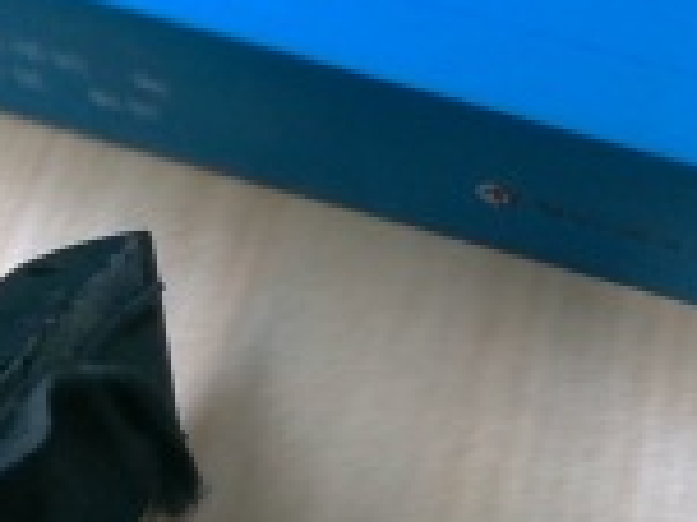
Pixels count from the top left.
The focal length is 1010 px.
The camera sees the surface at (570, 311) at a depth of 0.103m.
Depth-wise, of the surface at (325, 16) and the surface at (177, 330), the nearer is the surface at (325, 16).
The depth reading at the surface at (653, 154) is 0.078m.
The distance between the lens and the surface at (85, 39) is 0.097m.
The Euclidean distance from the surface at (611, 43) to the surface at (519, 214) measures 0.021m.
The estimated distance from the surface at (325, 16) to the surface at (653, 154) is 0.030m.
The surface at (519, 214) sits 0.096m from the camera.
